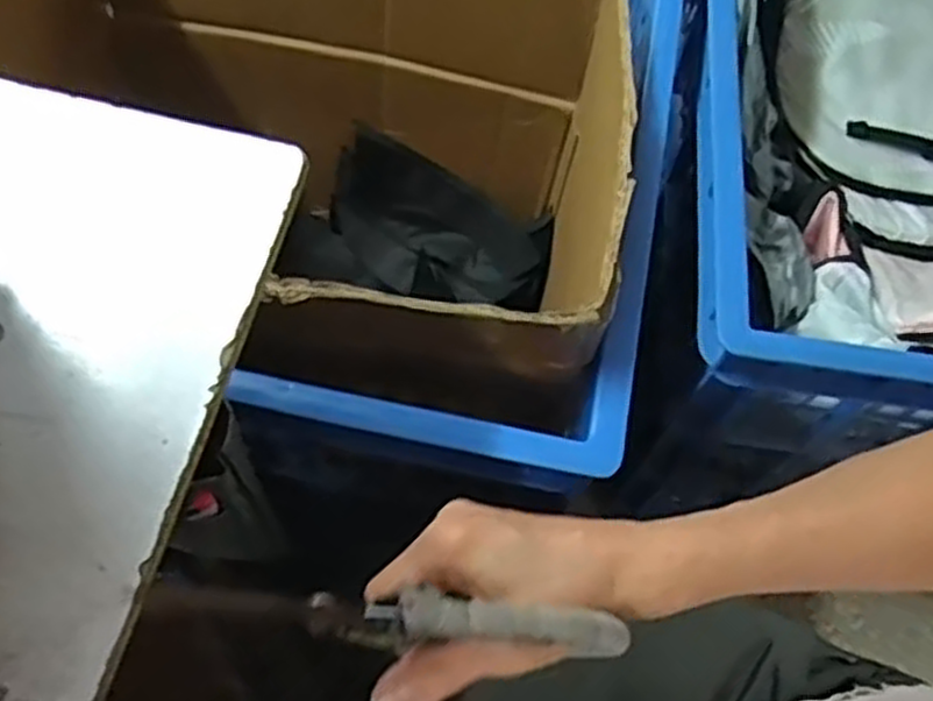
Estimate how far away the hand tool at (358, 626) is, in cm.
32.3
